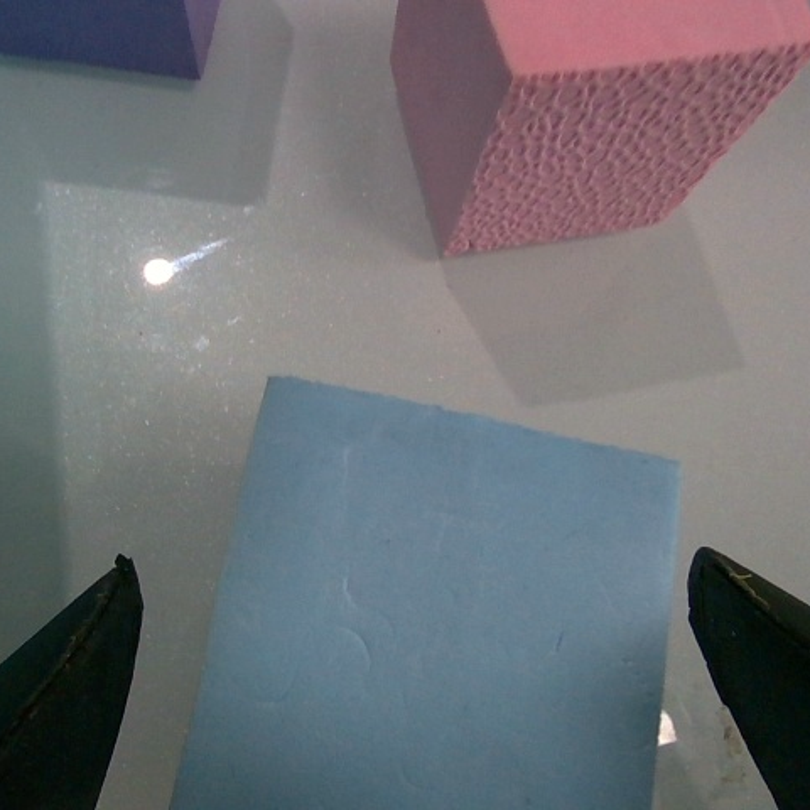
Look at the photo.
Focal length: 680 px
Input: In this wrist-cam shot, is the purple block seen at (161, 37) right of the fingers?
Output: No
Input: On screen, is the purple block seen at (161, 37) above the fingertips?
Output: Yes
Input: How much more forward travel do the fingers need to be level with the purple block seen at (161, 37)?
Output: 11.5 cm
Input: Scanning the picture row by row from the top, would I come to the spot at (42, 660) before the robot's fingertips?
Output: No
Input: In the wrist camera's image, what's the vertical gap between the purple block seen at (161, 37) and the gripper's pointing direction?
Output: Up: 6.7 cm
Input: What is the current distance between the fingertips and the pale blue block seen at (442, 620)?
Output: 1.8 cm
